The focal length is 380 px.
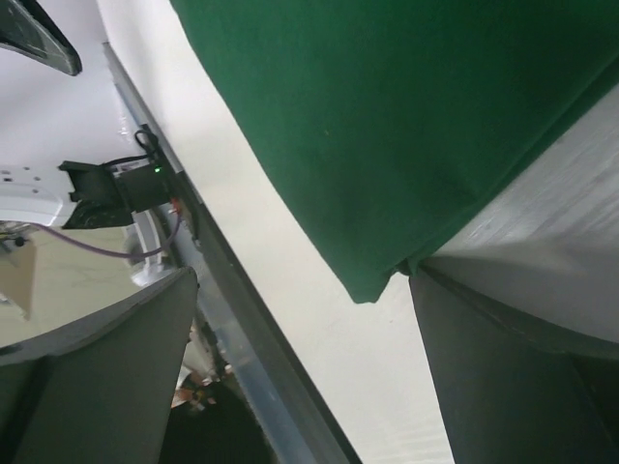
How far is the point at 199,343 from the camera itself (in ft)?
3.528

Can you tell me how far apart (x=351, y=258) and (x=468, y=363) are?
0.242 ft

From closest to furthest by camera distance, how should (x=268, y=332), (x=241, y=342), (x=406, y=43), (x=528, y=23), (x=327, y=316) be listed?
1. (x=528, y=23)
2. (x=406, y=43)
3. (x=327, y=316)
4. (x=268, y=332)
5. (x=241, y=342)

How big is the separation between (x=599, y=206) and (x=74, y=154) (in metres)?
0.933

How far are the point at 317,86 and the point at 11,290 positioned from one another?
1.020 meters

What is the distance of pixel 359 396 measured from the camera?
0.266 metres

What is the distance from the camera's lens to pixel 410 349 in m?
0.180

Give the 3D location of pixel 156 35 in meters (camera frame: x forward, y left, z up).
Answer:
(0.353, 0.146, 0.191)

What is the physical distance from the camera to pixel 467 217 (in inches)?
4.48

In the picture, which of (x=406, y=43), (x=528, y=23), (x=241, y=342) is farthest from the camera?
(x=241, y=342)

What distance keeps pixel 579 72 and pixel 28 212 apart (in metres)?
0.550

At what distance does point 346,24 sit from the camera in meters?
0.118

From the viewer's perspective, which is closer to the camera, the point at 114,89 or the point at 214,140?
the point at 214,140

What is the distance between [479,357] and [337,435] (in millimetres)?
313

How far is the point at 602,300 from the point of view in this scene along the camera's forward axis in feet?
0.305

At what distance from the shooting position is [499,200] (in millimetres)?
106

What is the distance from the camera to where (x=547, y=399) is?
0.213 feet

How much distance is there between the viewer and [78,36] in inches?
25.13

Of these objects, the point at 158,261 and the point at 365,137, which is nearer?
the point at 365,137

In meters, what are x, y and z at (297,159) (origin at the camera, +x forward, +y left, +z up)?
(0.170, 0.006, 0.035)

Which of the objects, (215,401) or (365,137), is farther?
(215,401)

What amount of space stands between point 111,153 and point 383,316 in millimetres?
853

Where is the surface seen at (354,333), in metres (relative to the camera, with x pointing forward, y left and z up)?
(0.228, -0.026, -0.058)
